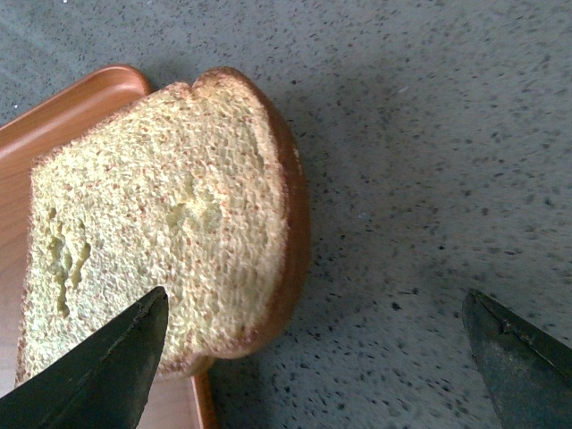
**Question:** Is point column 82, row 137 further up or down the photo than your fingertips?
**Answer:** Up

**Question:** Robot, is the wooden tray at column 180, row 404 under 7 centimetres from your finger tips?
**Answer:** No

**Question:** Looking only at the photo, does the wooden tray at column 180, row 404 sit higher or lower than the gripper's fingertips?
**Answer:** Lower

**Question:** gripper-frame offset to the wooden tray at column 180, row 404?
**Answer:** 5.1 centimetres left, 6.8 centimetres down and 1.1 centimetres forward

